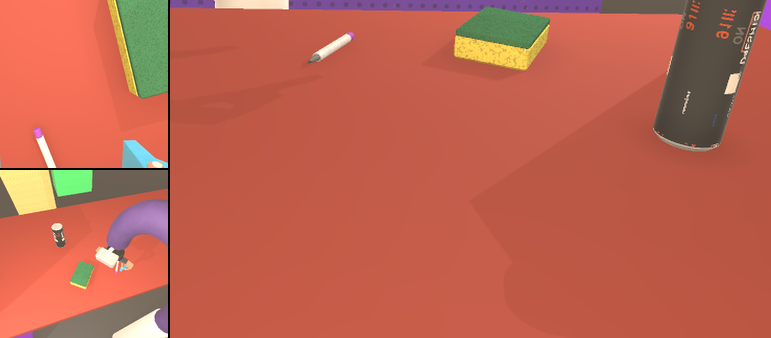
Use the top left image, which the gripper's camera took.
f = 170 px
Q: fingertip offset to the sponge in gripper frame?
[A] left by 3 inches, down by 3 inches and forward by 2 inches
[B] left by 3 inches, up by 3 inches and forward by 2 inches
[C] right by 3 inches, up by 3 inches and forward by 2 inches
[D] right by 3 inches, down by 3 inches and forward by 2 inches
Answer: [C]
Quick one: is the pen leftward of the tool tip?
[A] No
[B] Yes
Answer: [B]
